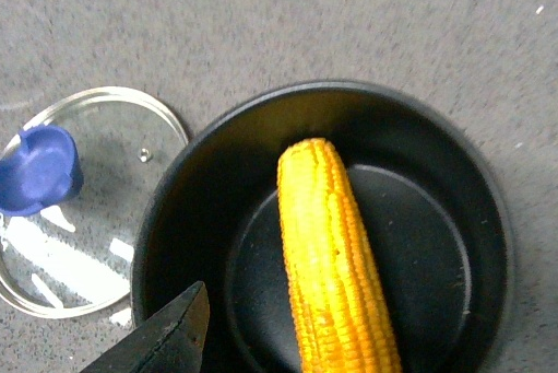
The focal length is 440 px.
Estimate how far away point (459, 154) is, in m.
0.195
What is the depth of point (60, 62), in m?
0.357
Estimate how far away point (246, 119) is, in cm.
21.6
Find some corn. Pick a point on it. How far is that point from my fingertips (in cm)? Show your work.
Where the fingertips would meet: pixel (375, 293), depth ≈ 10.0 cm
Corn: pixel (352, 365), depth ≈ 20.8 cm
Forward = object depth − fingertip depth = 20.8 − 10.0 = 10.8 cm
Right of the fingertips ≈ -0.3 cm
Down from the fingertips ≈ 5.9 cm
Total distance = √(forward² + right² + down²) = √(10.8² + (-0.3)² + 5.9²) = 12.3 cm
